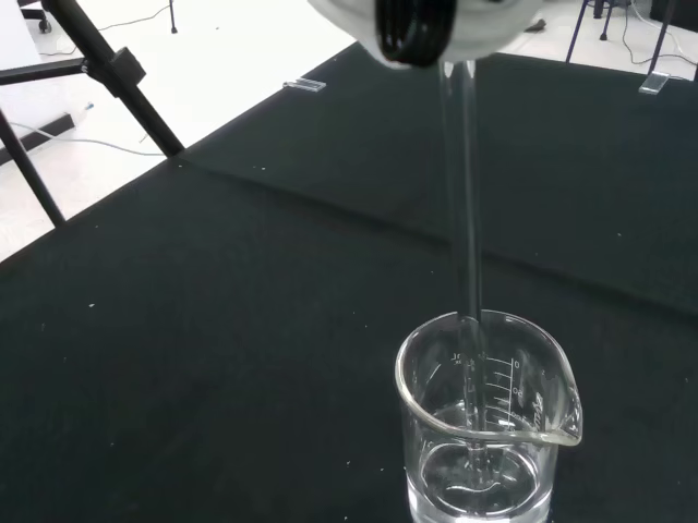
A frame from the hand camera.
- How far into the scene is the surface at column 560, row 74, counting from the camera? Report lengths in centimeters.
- It's roughly 69.4 centimeters from the lens.
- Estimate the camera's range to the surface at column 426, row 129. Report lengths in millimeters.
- Maybe 629 millimeters.
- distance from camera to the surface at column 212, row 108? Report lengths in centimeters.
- The depth is 250.7 centimeters.
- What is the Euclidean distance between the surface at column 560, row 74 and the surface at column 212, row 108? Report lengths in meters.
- Straight line: 1.995 meters.
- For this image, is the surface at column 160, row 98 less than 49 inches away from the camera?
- no
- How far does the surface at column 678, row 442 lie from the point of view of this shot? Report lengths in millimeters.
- I'd say 341 millimeters.
